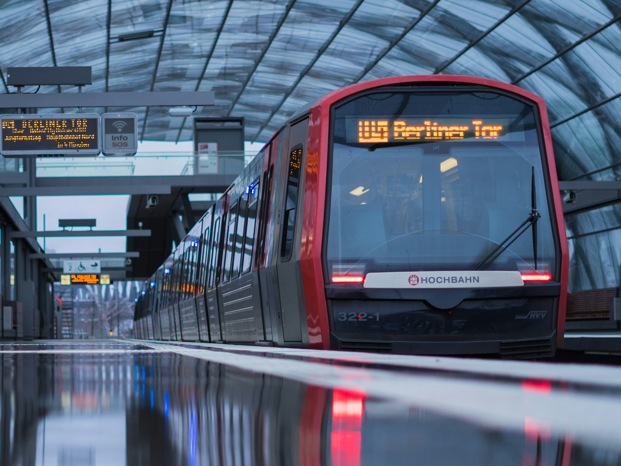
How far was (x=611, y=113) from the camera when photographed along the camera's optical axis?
31856mm

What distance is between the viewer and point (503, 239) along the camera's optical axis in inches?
327

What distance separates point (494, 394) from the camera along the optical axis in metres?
1.38

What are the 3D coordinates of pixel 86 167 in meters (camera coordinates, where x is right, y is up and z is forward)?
(-9.49, 2.78, 37.44)

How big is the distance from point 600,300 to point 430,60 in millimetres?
11691

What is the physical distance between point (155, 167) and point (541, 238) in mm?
22704

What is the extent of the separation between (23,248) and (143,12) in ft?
63.2

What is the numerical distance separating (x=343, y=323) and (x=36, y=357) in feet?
12.6

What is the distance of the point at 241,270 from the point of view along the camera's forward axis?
1109 cm

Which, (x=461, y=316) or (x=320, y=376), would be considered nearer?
(x=320, y=376)

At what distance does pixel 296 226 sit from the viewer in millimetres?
8618

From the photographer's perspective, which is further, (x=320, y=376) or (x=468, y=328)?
(x=468, y=328)

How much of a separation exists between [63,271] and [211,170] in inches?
1259

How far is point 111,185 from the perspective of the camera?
1114 inches

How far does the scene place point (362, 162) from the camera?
334 inches

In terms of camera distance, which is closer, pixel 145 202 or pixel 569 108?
pixel 569 108

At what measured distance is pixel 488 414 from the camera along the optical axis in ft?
3.48

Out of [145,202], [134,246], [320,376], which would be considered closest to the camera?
[320,376]

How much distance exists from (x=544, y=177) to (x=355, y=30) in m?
25.1

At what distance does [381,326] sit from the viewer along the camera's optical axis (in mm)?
7941

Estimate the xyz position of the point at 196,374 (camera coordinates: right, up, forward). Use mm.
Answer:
(-333, -411, 2608)

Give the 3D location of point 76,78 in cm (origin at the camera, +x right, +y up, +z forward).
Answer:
(-499, 329, 1888)

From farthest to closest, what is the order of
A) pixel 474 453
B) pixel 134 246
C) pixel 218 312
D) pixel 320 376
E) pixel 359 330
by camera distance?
pixel 134 246, pixel 218 312, pixel 359 330, pixel 320 376, pixel 474 453
